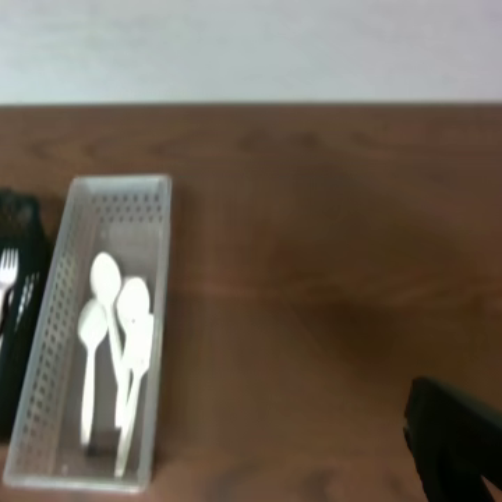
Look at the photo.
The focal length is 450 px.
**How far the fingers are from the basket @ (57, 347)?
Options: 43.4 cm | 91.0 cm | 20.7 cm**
43.4 cm

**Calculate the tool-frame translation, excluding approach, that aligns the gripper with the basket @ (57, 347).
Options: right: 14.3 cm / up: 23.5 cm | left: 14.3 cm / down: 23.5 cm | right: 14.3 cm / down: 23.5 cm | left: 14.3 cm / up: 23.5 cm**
left: 14.3 cm / down: 23.5 cm

